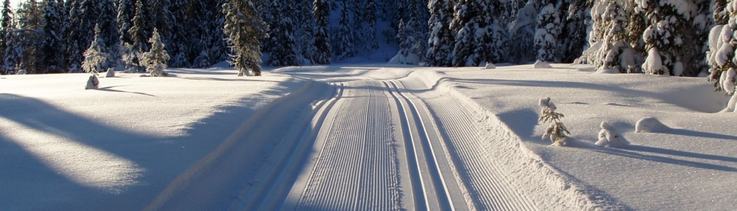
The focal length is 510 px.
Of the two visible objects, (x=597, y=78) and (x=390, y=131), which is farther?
(x=597, y=78)

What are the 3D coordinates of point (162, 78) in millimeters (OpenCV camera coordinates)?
(-10406, -1382, 26021)

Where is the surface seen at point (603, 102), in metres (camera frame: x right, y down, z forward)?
(5.54, -0.06, 11.87)

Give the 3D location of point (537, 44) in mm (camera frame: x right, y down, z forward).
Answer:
(11793, -4253, 35286)

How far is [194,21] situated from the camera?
183ft

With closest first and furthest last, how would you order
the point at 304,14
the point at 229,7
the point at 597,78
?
the point at 597,78 → the point at 229,7 → the point at 304,14

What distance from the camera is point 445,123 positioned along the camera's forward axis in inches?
400

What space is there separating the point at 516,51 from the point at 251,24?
72.4ft

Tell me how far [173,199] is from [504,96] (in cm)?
1006

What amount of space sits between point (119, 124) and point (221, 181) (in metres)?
3.75

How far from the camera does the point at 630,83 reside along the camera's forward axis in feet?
49.6

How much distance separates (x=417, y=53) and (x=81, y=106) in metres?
44.5

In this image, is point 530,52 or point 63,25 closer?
point 530,52

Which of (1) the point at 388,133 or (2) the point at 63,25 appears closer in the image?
(1) the point at 388,133

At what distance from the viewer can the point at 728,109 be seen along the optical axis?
10742 mm

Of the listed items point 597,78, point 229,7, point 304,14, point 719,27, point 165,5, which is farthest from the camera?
point 304,14

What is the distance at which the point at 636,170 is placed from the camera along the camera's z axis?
228 inches

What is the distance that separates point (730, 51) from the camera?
11.1m

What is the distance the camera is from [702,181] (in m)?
5.21

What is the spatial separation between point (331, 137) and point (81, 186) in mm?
4350

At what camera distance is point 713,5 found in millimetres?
13901

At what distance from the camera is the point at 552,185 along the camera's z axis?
18.1ft

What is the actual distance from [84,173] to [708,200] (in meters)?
6.23
